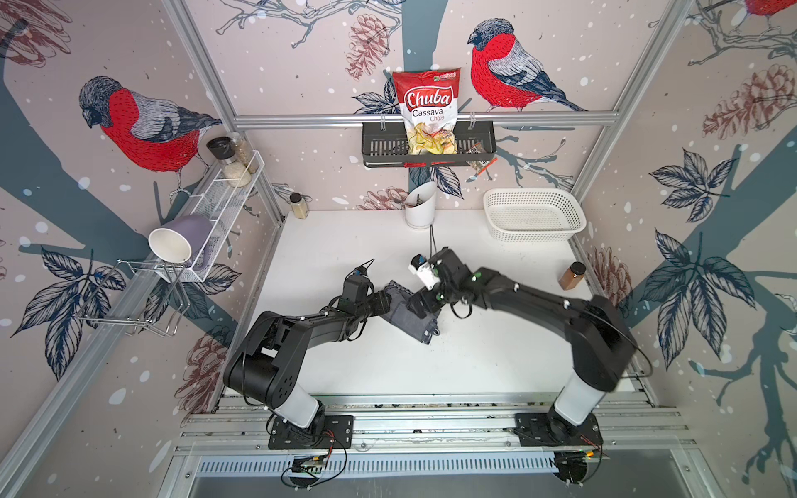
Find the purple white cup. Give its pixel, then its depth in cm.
(175, 242), 61.9 cm
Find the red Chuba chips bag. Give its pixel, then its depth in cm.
(429, 101), 82.0 cm
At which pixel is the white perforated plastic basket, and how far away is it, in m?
(514, 214), 1.231 m
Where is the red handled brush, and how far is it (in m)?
(474, 178), 1.178 m
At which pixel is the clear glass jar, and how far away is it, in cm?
(244, 154), 86.9 cm
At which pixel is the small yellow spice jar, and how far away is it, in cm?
(299, 204), 118.3 cm
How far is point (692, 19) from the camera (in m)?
0.717
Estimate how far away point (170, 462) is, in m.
0.717
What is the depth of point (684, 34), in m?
0.737
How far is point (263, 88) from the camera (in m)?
0.899
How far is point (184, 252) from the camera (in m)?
0.631
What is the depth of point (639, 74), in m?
0.839
